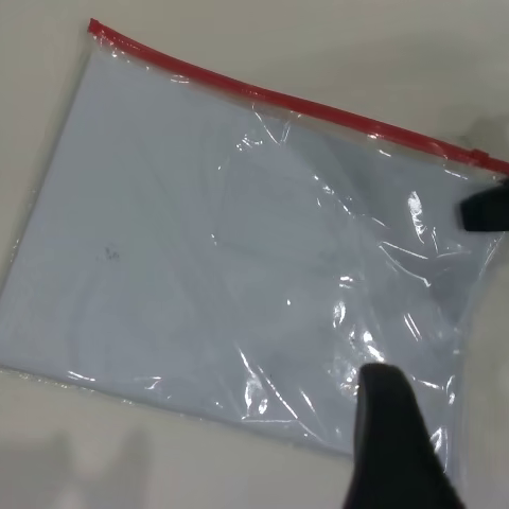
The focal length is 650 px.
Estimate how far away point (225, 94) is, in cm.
42.8
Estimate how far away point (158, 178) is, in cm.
41.3
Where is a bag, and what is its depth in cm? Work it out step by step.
Pixel: (227, 244)
Endpoints: (38, 190), (463, 336)
Size in the image = √((463 − 38)² + (336 − 190)²) = 449 px
True size ≈ 29.0 cm
Distance = focal length × true size / size in the image = 650 × 29.0 / 449 = 42.0 cm
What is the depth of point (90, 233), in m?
0.399
